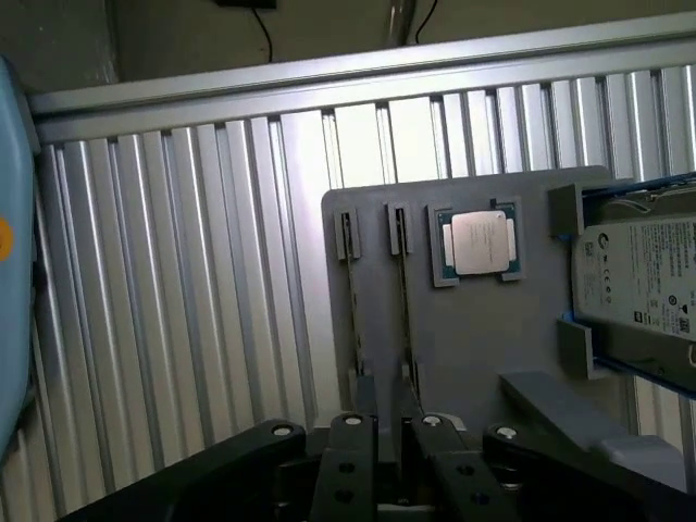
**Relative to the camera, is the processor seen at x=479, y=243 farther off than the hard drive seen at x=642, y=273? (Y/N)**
Y

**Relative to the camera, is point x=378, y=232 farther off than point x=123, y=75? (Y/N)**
N

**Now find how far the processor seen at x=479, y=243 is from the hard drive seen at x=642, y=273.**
I get 3.8 inches.

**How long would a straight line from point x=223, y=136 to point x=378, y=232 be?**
Just about 5.3 inches.

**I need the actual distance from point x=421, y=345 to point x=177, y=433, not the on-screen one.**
~7.6 inches

